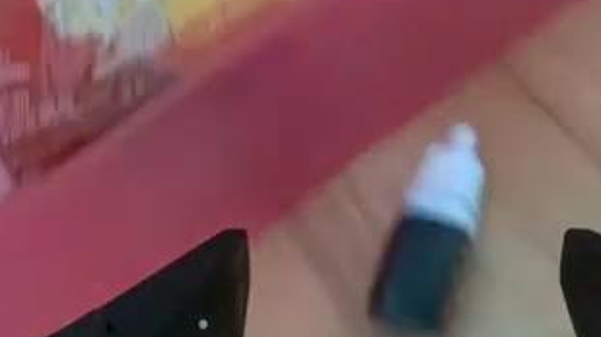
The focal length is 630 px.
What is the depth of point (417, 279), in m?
0.14
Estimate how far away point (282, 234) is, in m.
0.17
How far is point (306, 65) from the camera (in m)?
0.12
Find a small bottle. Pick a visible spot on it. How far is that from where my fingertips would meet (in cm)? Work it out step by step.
Where the fingertips would meet: at (403, 251), depth ≈ 11.0 cm
Small bottle: at (432, 234), depth ≈ 14.0 cm
Forward = object depth − fingertip depth = 14.0 − 11.0 = 3.0 cm
Right of the fingertips ≈ 0.9 cm
Down from the fingertips ≈ 0.2 cm
Straight-line distance = √(forward² + right² + down²) = √(3.0² + 0.9² + 0.2²) = 3.1 cm
